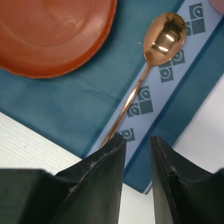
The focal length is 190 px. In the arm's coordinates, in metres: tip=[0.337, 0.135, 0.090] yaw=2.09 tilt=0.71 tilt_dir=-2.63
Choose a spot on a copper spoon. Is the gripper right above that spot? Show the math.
Copper spoon: pixel (163, 39)
Spot straight below the gripper: (137, 121)
Gap right in the image ~ 0.027 m
Gap up in the image ~ 0.088 m
Image right, in the arm's axes = (cos(yaw), sin(yaw)) = (cos(2.09), sin(2.09)) = (-0.496, 0.868)
Image up, in the arm's axes = (-sin(yaw), cos(yaw)) = (-0.868, -0.496)
Move = gap right * image right + gap up * image up = 0.027 * (-0.496, 0.868) + 0.088 * (-0.868, -0.496) = (-0.090, -0.020) m
Target = tip + move = (0.337, 0.135) + (-0.090, -0.020) = (0.247, 0.115) m
Length of the move = sqrt((-0.090)**2 + (-0.020)**2) = 0.092 m
Lined up (within 0.02 m)? 0.092 >= 0.02, so no
